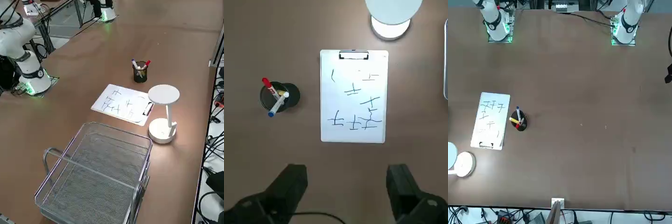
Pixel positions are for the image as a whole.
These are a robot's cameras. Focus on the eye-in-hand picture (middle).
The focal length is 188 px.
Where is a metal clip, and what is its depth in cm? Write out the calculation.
Pixel: (353, 55)
Edges: (339, 54), (368, 55)
Span in pixels = √((368 - 339)² + (55 - 54)²) = 29 px
Physical span ≈ 9.5 cm
Depth = focal length × physical span / span in pixels = 188 × 9.5 / 29 = 61.6 cm
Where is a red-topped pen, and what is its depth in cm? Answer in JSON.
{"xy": [270, 87], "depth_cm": 51.3}
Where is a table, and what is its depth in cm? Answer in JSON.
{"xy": [344, 158], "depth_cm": 65.8}
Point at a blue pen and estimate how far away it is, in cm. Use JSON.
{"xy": [277, 105], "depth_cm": 52.2}
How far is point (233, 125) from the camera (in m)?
0.655
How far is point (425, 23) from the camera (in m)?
0.586
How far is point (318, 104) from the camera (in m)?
0.634
